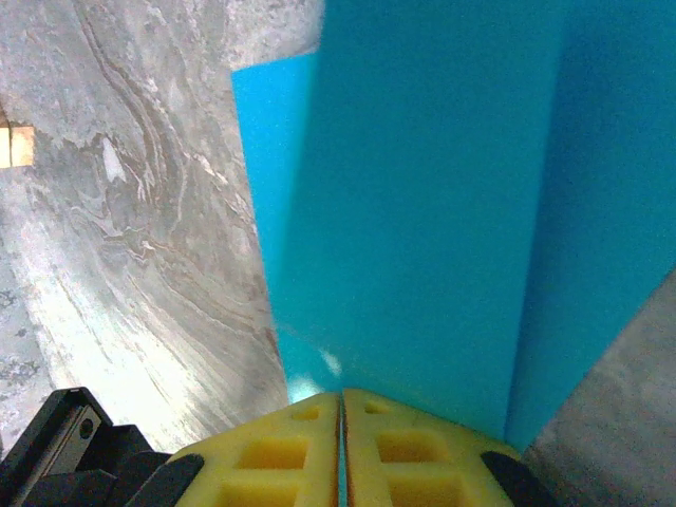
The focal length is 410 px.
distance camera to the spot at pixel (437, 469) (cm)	6.0
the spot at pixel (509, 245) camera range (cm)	5.7
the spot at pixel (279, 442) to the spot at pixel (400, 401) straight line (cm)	2.5
